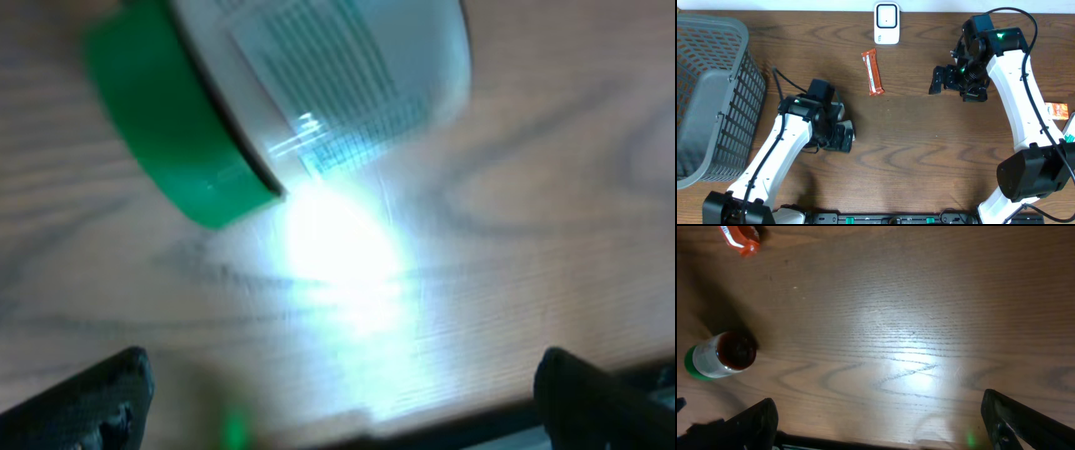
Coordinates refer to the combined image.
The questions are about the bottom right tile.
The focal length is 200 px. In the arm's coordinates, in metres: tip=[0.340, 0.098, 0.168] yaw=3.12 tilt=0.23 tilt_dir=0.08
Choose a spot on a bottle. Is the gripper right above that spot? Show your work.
Bottle: at (714, 356)
Where the gripper would land: (907, 303)
Gap right in the picture ~ -0.266 m
Gap up in the picture ~ -0.080 m
Picture right, in the arm's axes = (cos(yaw), sin(yaw)) = (cos(3.12), sin(3.12)) = (-1.000, 0.022)
Picture up, in the arm's axes = (-sin(yaw), cos(yaw)) = (-0.022, -1.000)
Move = gap right * picture right + gap up * picture up = -0.266 * (-1.000, 0.022) + (-0.080) * (-0.022, -1.000) = (0.268, 0.074) m
Goal = tip + move = (0.340, 0.098) + (0.268, 0.074) = (0.608, 0.172) m
Length of the move = sqrt(0.268**2 + 0.074**2) = 0.278 m
Lined up (within 0.02 m)? 0.278 >= 0.02, so no
